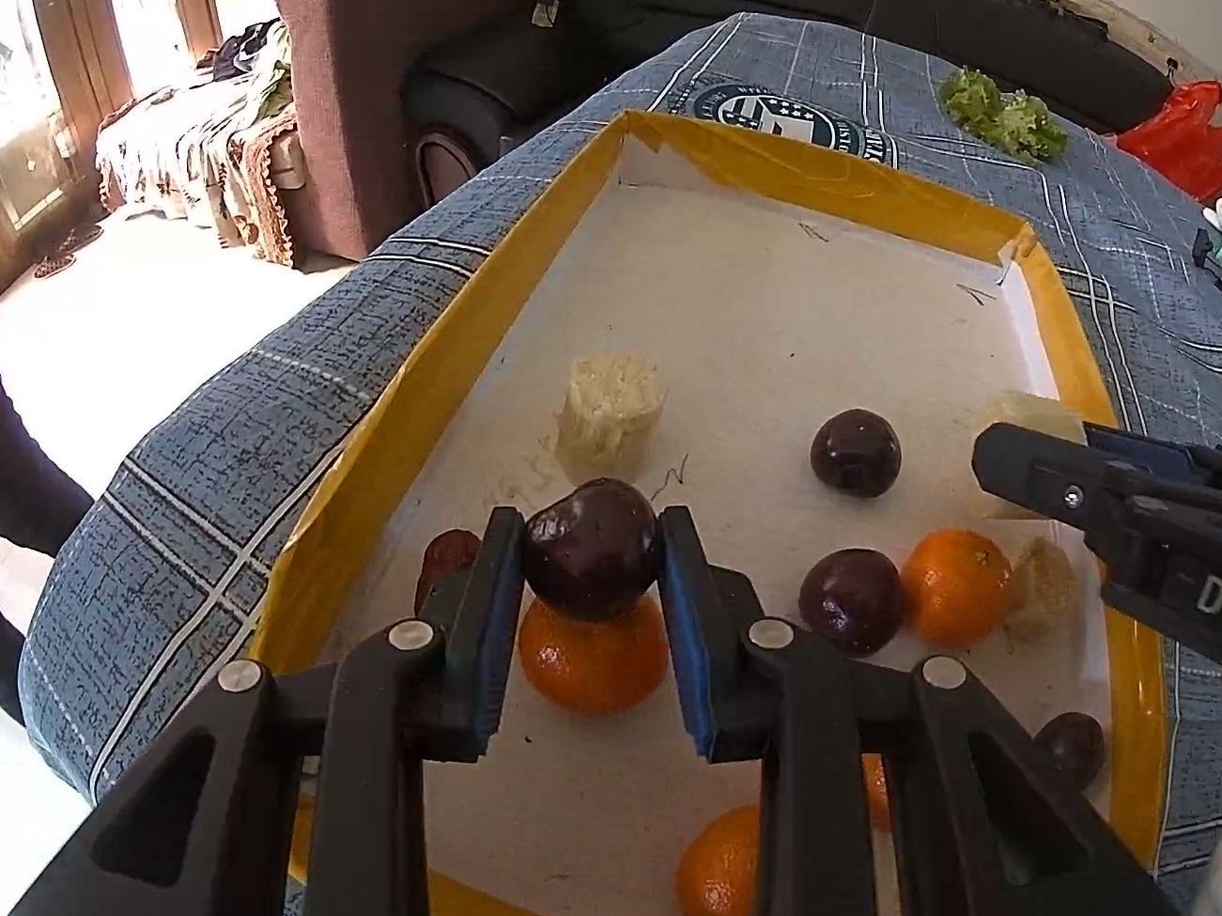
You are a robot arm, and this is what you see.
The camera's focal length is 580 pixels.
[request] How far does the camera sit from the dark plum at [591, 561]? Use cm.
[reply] 10.3 centimeters.
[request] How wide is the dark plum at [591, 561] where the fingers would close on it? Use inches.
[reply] 1.1 inches.
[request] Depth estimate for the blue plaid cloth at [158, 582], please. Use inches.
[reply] 5.1 inches.
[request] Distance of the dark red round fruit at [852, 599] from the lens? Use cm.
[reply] 12.4 centimeters.
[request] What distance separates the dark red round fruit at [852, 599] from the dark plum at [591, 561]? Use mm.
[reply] 71 millimeters.
